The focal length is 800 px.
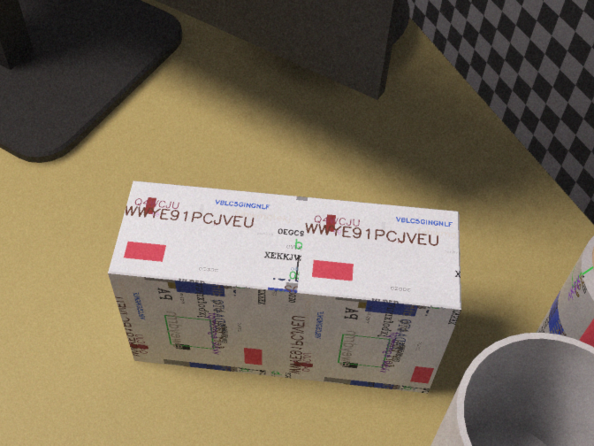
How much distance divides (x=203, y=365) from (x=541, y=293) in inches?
8.20

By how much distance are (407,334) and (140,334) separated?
0.142m

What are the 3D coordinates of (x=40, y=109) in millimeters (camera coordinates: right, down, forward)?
(-180, -80, 555)

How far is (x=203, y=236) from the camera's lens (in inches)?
15.44

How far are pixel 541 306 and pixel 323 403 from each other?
0.146 m

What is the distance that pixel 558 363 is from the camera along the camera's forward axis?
37.5 centimetres

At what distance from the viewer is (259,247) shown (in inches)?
15.34

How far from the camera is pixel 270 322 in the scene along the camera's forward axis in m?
0.402

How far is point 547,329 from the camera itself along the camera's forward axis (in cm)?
42.0

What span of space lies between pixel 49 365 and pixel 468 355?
0.792 ft

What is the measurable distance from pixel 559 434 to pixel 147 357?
224 mm

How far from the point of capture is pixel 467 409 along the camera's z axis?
1.351ft

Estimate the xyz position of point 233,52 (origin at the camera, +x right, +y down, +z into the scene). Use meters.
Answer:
(-0.048, -0.129, 0.608)

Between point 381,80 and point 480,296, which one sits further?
point 480,296

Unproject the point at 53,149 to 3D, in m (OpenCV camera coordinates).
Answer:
(-0.164, -0.049, 0.534)

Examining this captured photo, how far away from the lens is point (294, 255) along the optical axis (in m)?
0.388

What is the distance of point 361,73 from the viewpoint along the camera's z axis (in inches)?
16.56

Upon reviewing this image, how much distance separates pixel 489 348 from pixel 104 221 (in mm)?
267

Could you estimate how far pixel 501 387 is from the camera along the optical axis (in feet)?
1.317
